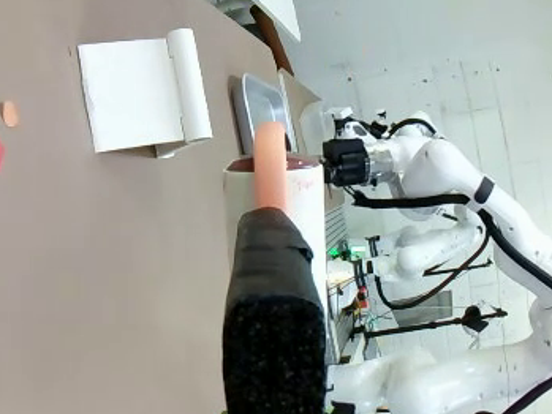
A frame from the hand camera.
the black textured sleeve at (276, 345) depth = 9.0 centimeters
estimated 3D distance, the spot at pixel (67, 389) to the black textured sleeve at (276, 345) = 35.5 centimeters
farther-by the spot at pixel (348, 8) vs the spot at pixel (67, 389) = 345.0 centimeters
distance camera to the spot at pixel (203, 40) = 85.1 centimeters
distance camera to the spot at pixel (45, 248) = 40.2 centimeters
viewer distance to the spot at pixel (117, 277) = 49.6 centimeters
